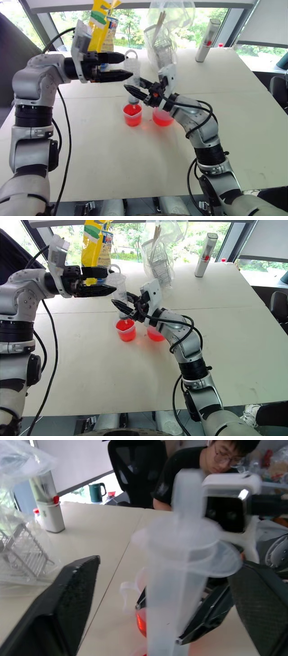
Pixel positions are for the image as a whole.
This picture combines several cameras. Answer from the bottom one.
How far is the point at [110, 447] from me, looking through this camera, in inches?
42.4 inches
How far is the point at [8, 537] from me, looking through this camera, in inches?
11.5 inches
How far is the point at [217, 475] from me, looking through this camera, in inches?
5.9 inches
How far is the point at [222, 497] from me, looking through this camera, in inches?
5.3 inches
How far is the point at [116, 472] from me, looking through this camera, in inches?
45.3 inches
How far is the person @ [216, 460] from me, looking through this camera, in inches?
32.5 inches
